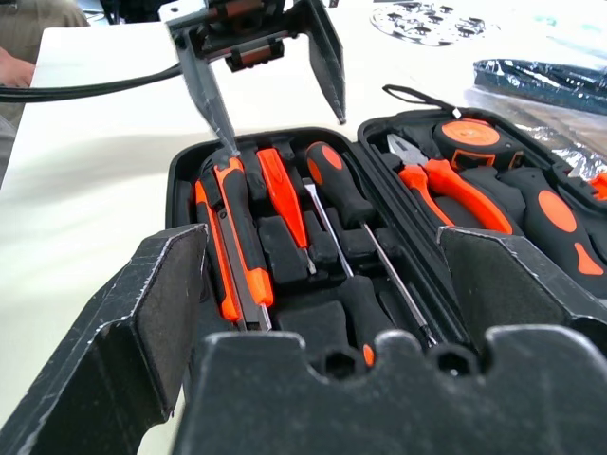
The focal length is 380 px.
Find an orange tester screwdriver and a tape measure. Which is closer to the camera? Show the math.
Orange tester screwdriver: at (283, 196), depth ≈ 25.6 cm
Tape measure: at (469, 142), depth ≈ 30.1 cm
Comparison: 25.6 < 30.1
Closer to the camera: orange tester screwdriver
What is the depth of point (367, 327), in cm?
19.0
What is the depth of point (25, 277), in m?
0.233
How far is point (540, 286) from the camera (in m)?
0.063
